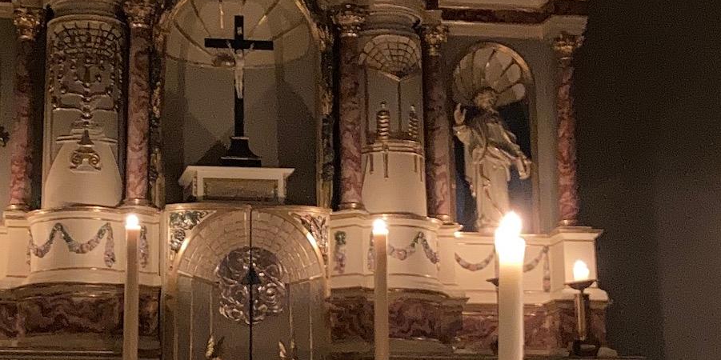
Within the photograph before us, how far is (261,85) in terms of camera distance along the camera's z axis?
762 centimetres

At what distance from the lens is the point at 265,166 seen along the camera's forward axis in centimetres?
728

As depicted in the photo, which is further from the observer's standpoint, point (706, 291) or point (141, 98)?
point (706, 291)

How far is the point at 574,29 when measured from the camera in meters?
7.76

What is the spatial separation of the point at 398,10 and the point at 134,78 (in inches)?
55.0

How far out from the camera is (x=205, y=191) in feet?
23.0

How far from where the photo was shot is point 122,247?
6830mm

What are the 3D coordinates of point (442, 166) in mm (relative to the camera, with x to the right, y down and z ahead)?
(416, -71, 7482)

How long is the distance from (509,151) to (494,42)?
2.13 ft

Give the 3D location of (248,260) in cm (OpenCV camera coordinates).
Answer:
(-53, 38, 688)

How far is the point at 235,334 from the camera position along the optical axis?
6.77 metres

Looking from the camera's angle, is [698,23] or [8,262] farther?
[698,23]

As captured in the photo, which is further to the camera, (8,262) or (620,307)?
(620,307)

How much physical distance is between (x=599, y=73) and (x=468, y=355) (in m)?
2.64

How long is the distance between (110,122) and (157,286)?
2.77 feet

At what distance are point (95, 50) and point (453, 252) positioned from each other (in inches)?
81.1

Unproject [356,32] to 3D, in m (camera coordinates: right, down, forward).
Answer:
(-0.02, -0.75, 7.40)

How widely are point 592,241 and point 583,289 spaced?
605 mm

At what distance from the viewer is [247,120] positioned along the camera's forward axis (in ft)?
24.8

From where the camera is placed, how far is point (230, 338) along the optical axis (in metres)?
6.76

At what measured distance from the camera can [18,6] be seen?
7.25 metres
